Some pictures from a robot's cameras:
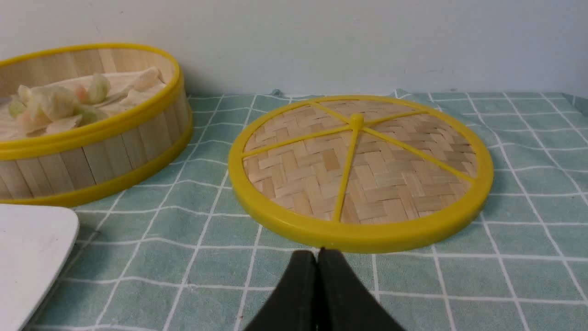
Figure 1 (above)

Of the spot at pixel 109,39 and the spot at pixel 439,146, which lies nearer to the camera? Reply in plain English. Of the spot at pixel 439,146 and the spot at pixel 109,39, the one nearer the lens is the spot at pixel 439,146.
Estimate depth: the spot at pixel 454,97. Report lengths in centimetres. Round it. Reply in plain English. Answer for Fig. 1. The spot at pixel 454,97 lies at roughly 55 cm from the camera.
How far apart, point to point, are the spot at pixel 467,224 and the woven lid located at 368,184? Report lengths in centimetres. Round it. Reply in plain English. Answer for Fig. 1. Taking depth into account, the spot at pixel 467,224 and the woven lid located at 368,184 are 9 cm apart.
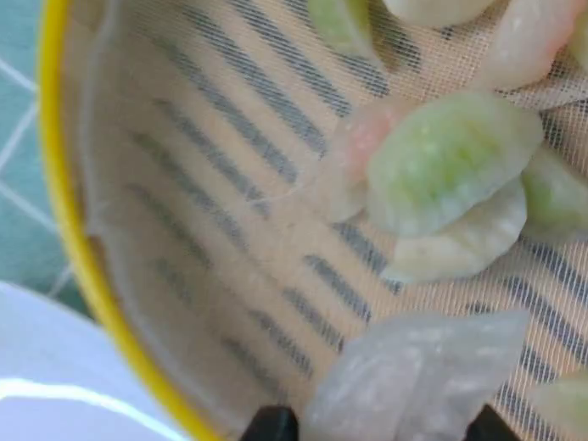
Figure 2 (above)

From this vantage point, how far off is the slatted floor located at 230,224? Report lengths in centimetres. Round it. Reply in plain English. The slatted floor located at 230,224 is at a depth of 26 cm.
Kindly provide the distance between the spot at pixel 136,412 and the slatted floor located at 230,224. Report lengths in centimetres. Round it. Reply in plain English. The estimated distance from the slatted floor located at 230,224 to the spot at pixel 136,412 is 8 cm.
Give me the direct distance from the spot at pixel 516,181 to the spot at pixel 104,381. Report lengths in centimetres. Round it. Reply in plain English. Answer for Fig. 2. Straight-line distance, the spot at pixel 516,181 to the spot at pixel 104,381: 17 cm.
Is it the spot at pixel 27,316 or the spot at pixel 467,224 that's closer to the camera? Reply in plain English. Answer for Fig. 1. Between the spot at pixel 27,316 and the spot at pixel 467,224, the one that comes first in depth is the spot at pixel 27,316.
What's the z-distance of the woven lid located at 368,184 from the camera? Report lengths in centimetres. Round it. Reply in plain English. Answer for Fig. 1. The photo places the woven lid located at 368,184 at a depth of 36 cm.
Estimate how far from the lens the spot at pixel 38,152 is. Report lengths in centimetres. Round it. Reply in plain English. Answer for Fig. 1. The camera's distance to the spot at pixel 38,152 comes out to 34 cm.
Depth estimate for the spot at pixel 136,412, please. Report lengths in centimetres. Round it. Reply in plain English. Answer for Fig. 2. Seen from the camera, the spot at pixel 136,412 lies at a depth of 29 cm.
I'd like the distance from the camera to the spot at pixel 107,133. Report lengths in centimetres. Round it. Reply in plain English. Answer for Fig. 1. The range from the camera to the spot at pixel 107,133 is 36 cm.
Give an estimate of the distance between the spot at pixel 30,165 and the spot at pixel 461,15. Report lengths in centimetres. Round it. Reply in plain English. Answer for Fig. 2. The real-world distance between the spot at pixel 30,165 and the spot at pixel 461,15 is approximately 17 cm.
